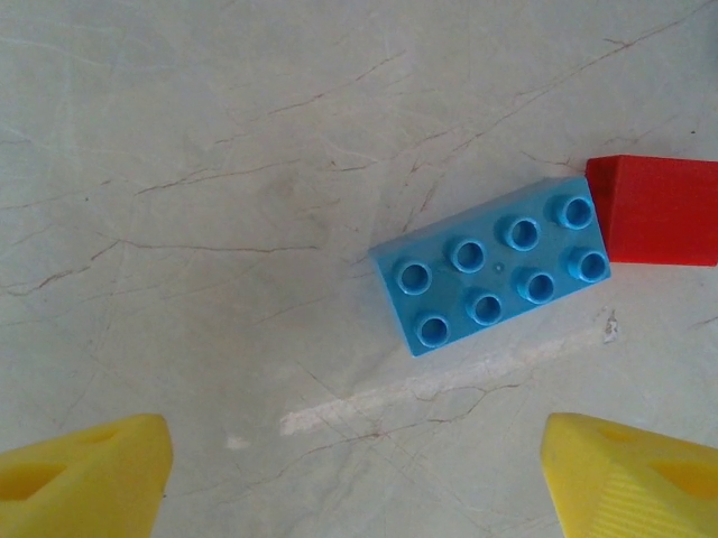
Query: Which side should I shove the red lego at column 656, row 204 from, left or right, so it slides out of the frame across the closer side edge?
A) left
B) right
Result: A
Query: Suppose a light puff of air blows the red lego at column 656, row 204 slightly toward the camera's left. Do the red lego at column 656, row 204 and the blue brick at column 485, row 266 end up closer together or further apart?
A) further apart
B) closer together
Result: B
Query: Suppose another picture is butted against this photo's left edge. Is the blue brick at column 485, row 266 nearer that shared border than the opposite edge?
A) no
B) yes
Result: A
